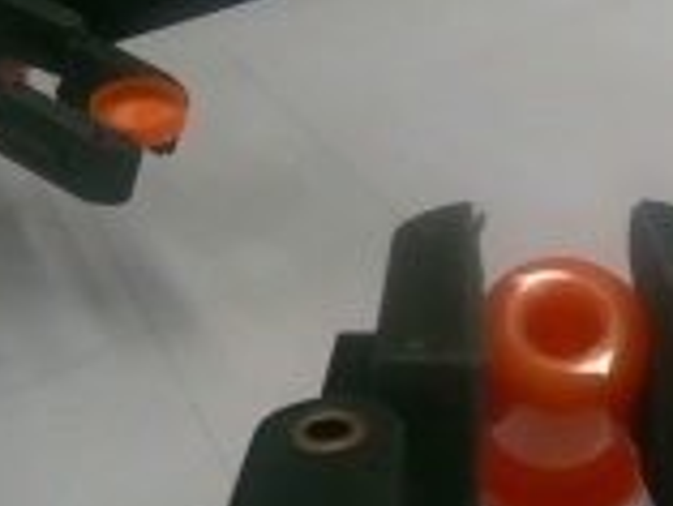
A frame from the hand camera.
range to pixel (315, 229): 34.1 cm
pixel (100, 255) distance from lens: 35.5 cm
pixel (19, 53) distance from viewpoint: 30.3 cm
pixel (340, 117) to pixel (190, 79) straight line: 9.5 cm
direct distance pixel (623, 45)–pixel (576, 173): 10.4 cm
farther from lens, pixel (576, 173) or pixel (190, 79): pixel (190, 79)
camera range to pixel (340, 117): 40.3 cm
